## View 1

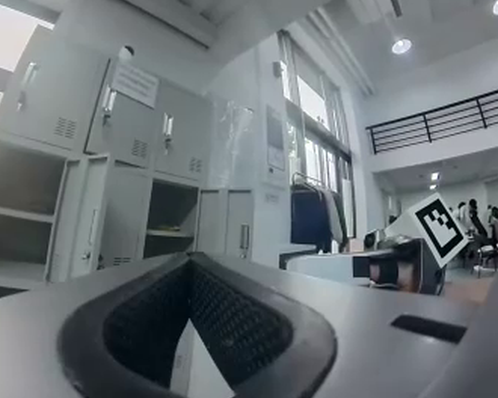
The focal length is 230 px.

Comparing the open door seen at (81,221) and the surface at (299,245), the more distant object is the surface at (299,245).
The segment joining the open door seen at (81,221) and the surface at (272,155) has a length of 2.0 metres.
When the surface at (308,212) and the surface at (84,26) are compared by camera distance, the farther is the surface at (308,212).
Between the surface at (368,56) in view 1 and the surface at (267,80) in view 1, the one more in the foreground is the surface at (267,80) in view 1.
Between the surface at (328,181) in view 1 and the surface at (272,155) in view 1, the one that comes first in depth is the surface at (272,155) in view 1.
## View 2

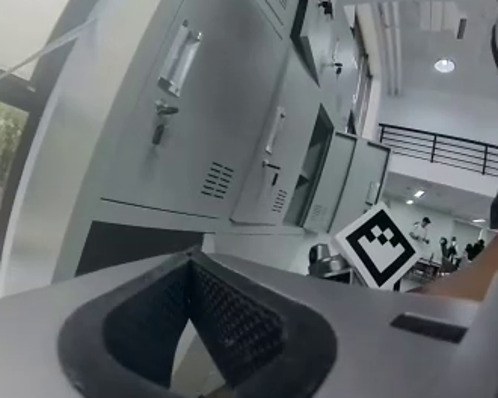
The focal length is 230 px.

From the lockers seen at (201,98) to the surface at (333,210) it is 0.8 metres.
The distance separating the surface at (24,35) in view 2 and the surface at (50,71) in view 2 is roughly 0.2 metres.
